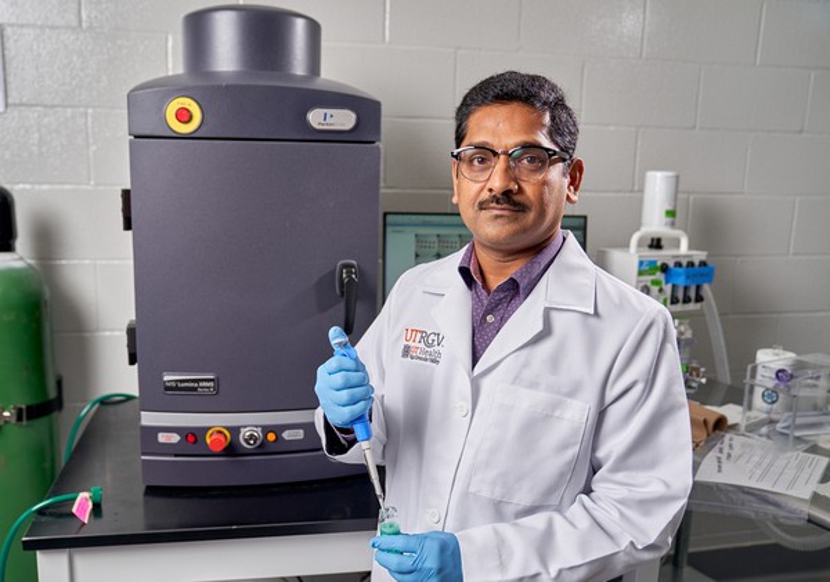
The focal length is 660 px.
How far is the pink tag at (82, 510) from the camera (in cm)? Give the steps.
Opposite edges: (88, 492), (80, 521)
Physical size ≈ 5.3 cm
Size in the image = √((88 − 80)² + (521 − 492)²) = 30 px
Distance = focal length × physical size / size in the image = 660 × 5.3 / 30 = 116.6 cm
